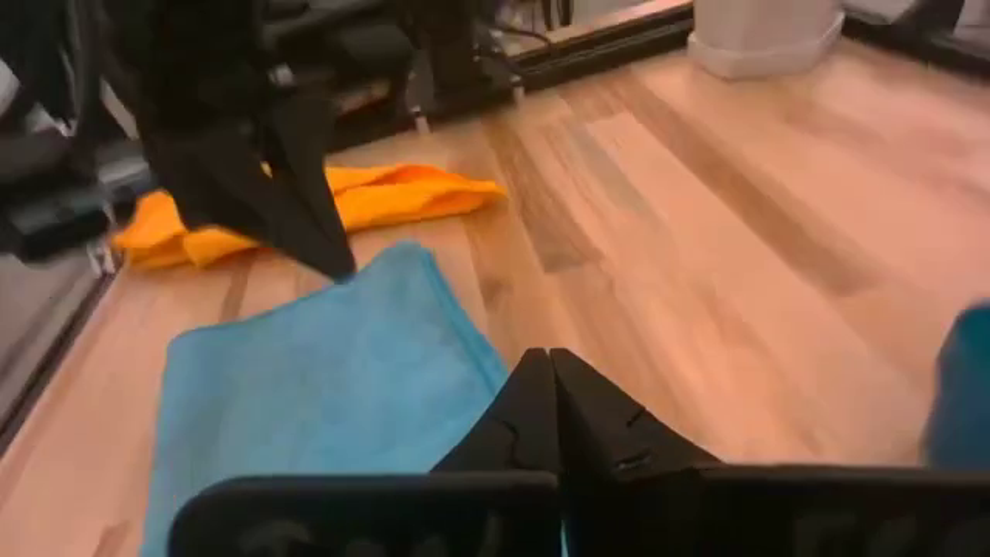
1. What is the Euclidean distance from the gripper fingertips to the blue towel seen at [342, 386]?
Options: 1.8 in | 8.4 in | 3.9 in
8.4 in
